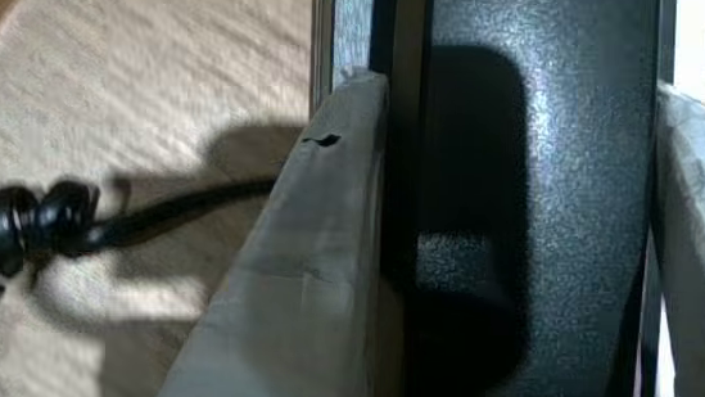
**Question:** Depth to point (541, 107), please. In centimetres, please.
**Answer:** 9.6

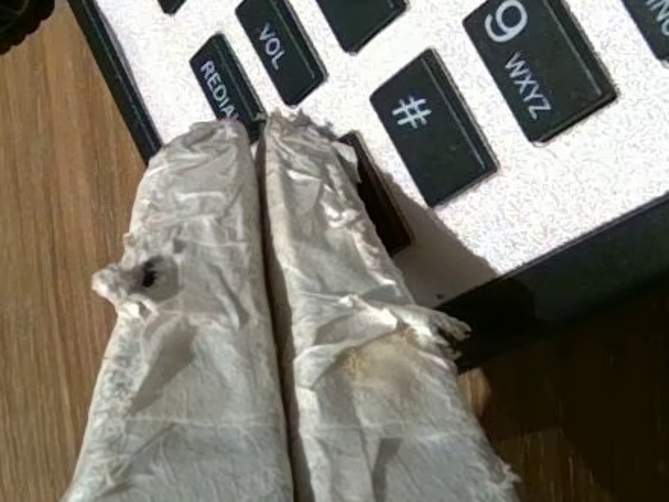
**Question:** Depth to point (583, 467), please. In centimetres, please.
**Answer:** 15.2

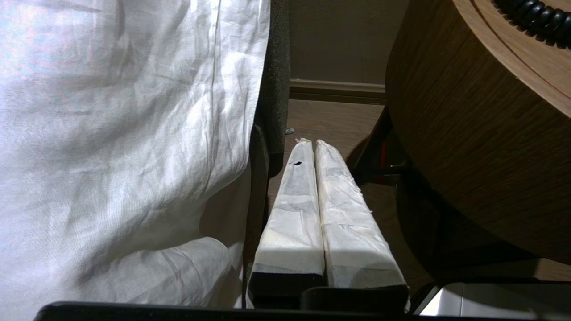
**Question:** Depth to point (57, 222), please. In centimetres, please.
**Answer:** 11.9

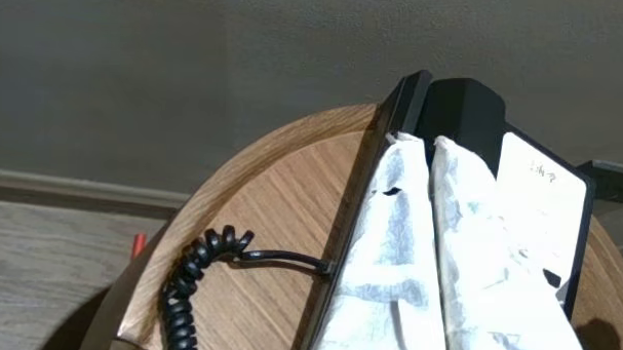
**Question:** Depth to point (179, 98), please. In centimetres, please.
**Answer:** 62.8

